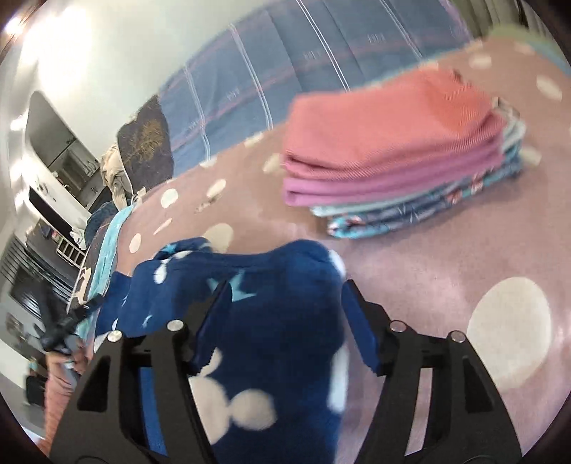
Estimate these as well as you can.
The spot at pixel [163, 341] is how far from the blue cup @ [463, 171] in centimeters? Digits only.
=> no blue cup visible
